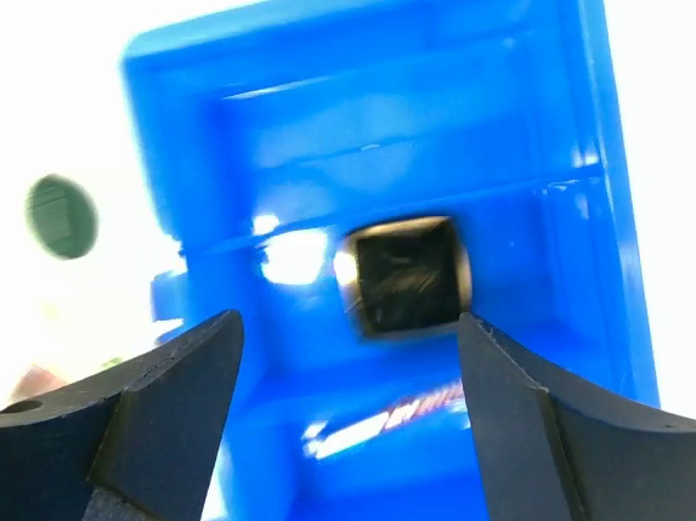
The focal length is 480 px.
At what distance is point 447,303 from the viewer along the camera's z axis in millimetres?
260

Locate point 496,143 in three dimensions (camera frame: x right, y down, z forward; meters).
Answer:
(0.085, -0.067, 0.269)

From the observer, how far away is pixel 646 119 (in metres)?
0.267

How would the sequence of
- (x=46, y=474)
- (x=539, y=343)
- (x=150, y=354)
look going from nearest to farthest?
(x=46, y=474) → (x=150, y=354) → (x=539, y=343)

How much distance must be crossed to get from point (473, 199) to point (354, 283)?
0.084m

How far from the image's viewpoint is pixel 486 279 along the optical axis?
277 mm

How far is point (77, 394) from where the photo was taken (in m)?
0.084

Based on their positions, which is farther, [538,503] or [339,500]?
[339,500]

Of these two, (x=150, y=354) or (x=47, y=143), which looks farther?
(x=47, y=143)

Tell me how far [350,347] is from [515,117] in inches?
6.48

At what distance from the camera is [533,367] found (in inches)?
3.80

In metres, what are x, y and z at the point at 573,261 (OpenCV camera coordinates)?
(0.114, 0.001, 0.235)

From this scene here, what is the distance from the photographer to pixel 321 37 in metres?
0.210

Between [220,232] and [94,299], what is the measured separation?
10.8cm

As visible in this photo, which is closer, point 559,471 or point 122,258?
point 559,471

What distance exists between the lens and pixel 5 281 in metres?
0.302

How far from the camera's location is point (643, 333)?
0.194 metres

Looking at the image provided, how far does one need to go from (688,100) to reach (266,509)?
0.324 meters

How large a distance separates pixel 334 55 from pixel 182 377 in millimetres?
187

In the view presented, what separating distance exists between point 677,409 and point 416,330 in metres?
0.174

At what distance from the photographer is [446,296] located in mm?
260

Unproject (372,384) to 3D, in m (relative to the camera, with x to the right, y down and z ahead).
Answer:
(0.012, 0.062, 0.238)

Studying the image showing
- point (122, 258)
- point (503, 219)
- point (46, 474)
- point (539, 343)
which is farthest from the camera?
point (122, 258)
